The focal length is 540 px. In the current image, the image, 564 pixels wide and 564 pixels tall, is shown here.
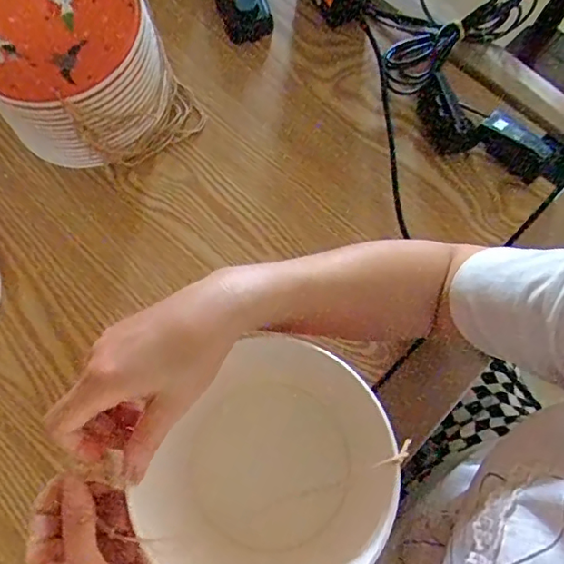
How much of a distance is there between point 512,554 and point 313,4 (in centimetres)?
54.8

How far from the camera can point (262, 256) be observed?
513mm

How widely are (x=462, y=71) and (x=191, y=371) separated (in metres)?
0.437

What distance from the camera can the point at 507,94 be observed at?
1.855ft

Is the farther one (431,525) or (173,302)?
(431,525)

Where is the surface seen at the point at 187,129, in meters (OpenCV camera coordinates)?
(-0.097, -0.156, 0.550)

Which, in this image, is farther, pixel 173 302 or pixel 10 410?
pixel 10 410

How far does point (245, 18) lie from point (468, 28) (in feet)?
0.771

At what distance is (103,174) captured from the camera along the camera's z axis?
53.6 cm

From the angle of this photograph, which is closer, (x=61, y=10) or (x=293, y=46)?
(x=61, y=10)

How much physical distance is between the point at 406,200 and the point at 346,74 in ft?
0.506

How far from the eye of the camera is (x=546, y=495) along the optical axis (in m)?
0.312

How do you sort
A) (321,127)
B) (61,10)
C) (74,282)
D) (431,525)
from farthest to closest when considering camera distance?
(321,127) > (74,282) > (431,525) > (61,10)

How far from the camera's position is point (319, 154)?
0.543 meters

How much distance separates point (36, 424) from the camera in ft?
1.510

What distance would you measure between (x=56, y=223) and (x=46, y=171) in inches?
2.30

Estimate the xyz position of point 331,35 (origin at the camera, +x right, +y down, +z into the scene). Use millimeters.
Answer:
(53, -263, 579)

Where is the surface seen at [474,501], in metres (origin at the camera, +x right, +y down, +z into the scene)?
(0.138, 0.158, 0.392)

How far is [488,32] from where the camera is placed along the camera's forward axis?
1.914ft

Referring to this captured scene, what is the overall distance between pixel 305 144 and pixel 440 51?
170 mm

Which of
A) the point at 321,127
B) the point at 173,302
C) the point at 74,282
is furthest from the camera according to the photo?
the point at 321,127

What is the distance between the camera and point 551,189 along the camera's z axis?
0.526 m

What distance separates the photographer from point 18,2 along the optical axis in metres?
0.361
